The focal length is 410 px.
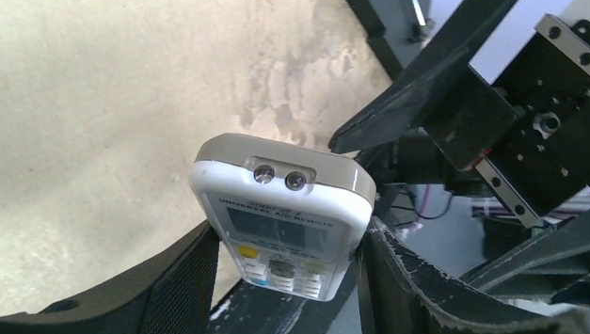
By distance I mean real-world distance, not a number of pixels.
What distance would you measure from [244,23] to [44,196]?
190mm

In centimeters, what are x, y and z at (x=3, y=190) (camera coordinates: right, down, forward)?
(-13.8, 1.1, 19.7)

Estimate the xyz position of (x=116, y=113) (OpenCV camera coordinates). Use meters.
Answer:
(-0.104, -0.031, 0.239)

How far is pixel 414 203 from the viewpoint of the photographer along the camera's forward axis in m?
0.548

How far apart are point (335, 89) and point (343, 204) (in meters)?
0.336

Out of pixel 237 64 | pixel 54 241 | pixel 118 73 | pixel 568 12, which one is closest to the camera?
pixel 568 12

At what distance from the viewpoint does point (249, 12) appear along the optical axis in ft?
1.067

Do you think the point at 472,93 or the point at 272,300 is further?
the point at 272,300

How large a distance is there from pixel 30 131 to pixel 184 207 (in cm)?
10.1

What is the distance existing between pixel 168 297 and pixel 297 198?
0.037m

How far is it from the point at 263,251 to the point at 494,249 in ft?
2.858

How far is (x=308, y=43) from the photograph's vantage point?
386mm

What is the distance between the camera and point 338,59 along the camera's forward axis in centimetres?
42.6

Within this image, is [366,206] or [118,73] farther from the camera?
[118,73]

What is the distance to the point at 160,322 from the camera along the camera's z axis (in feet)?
0.282

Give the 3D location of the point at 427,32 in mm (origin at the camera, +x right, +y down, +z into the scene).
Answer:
(178, -181, 528)

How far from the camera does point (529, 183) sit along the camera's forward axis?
21.7 cm

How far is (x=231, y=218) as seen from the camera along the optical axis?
0.117m

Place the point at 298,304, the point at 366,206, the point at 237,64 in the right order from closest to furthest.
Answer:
the point at 366,206 < the point at 237,64 < the point at 298,304

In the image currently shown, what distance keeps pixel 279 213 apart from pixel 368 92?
397mm

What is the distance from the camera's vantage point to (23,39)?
0.203 metres

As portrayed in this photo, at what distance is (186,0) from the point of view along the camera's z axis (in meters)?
0.277

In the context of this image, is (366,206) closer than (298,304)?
Yes
